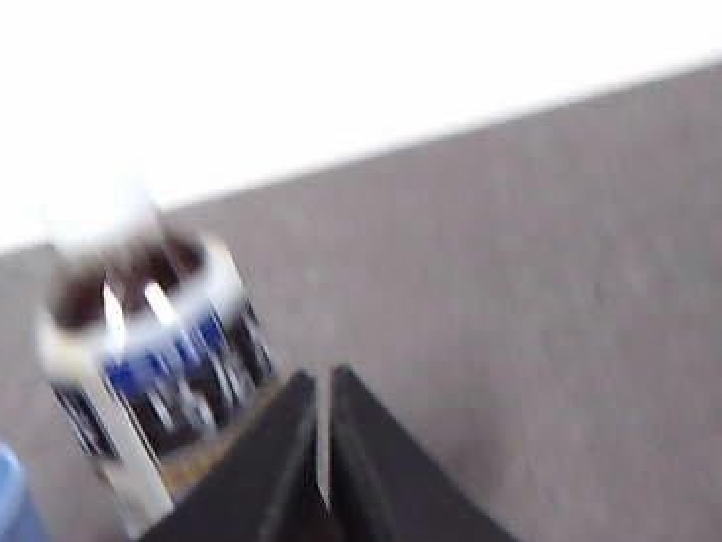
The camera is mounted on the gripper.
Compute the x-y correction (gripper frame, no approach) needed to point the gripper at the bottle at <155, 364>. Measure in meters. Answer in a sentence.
The in-plane displacement from the gripper axis to the bottle at <155, 364> amounts to 0.044 meters left and 0.058 meters down.

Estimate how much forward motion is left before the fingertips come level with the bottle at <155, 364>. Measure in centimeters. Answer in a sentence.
The forward offset of the bottle at <155, 364> from the gripper's fingertips along the gripper's pointing direction is 9.9 centimeters.

